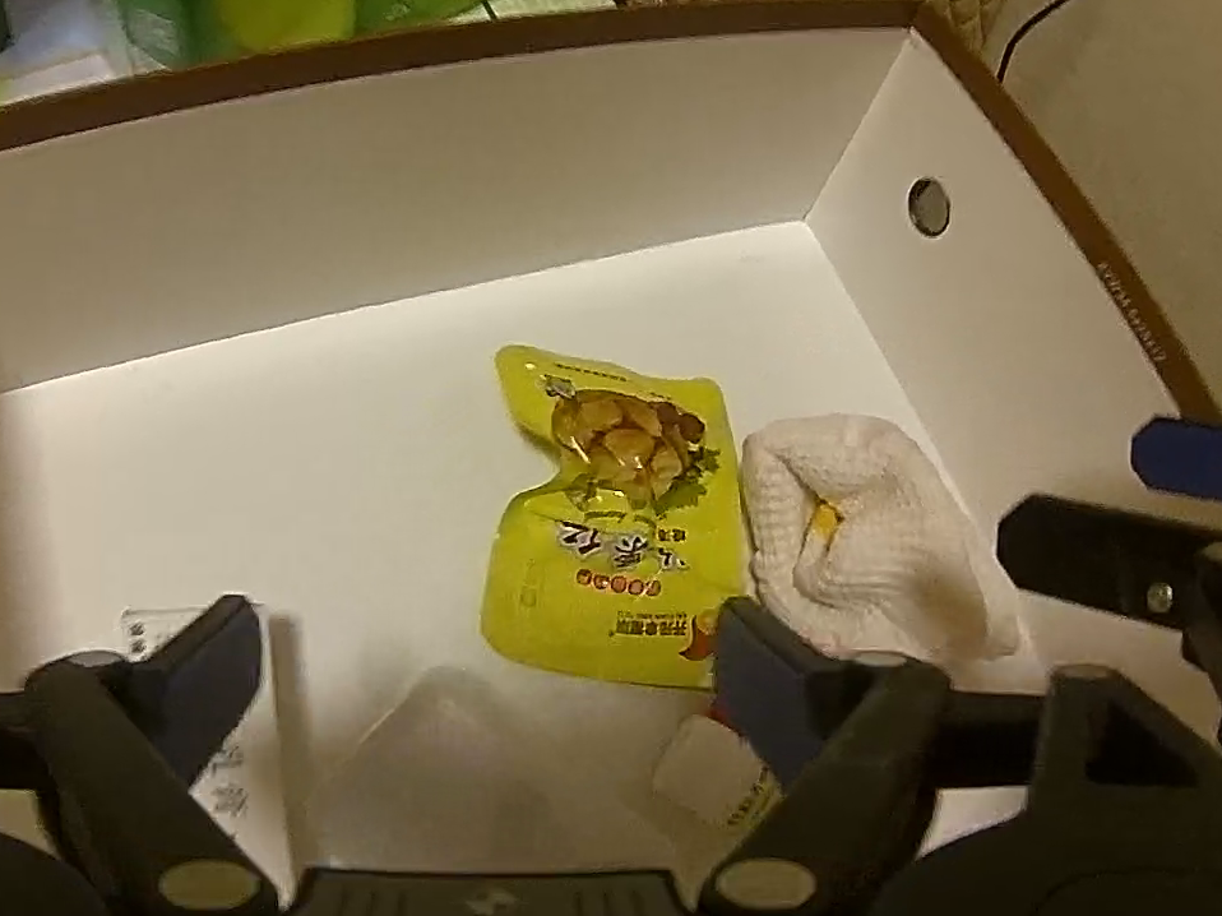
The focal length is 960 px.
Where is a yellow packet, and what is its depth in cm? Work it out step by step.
Location: (616, 567)
Edges: (506, 511), (743, 524)
Size in pixels = sqrt((743 - 506)^2 + (524 - 511)^2) = 237 px
Actual size ≈ 7.3 cm
Distance = focal length * actual size / size in pixels = 960 * 7.3 / 237 = 29.6 cm
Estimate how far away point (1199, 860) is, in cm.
5.2
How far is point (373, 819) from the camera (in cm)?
24.0
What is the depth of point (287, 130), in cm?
23.7
